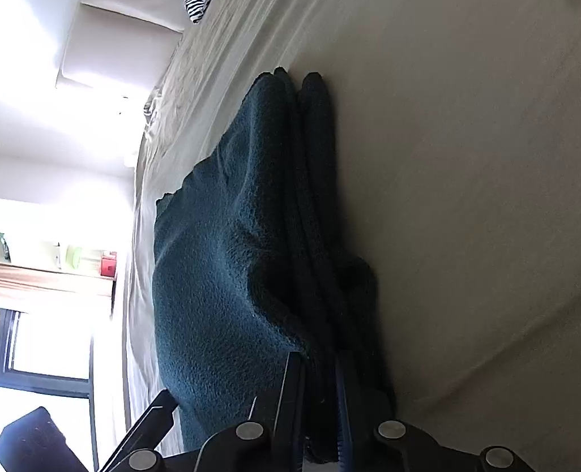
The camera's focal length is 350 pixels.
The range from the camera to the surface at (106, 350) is 204.1 centimetres.
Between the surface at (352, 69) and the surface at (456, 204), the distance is 11.8 centimetres.
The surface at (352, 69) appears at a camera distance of 19.1 centimetres.
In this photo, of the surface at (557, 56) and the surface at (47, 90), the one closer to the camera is the surface at (557, 56).
